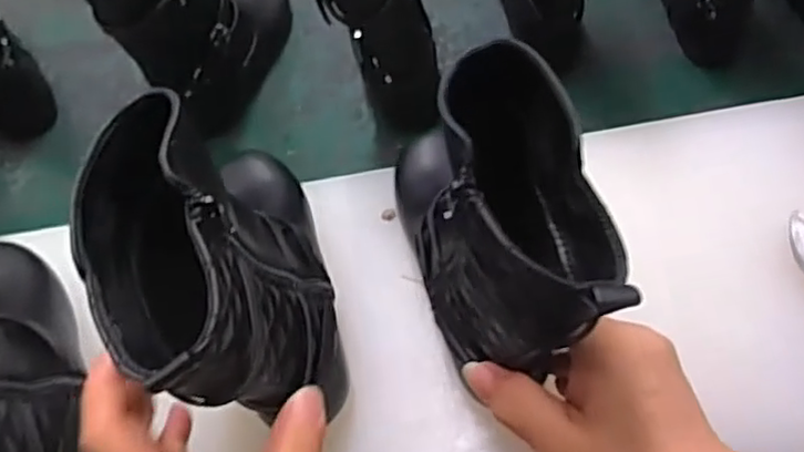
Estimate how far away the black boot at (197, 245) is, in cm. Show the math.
Opposite edges: (166, 89), (267, 422)
True size ≈ 17.4 cm
Apparent size = √((267 − 166)² + (422 − 89)²) = 348 px
Focal length ≈ 710 px
Depth = focal length × true size ÷ apparent size = 710 × 17.4 ÷ 348 = 35.5 cm
